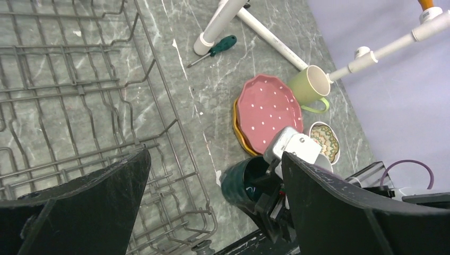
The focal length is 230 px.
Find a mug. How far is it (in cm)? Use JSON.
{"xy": [308, 84], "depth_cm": 52.6}
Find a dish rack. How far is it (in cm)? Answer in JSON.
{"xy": [88, 110], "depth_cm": 36.3}
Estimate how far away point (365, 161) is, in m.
0.726
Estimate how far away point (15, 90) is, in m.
0.322
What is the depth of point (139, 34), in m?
0.456
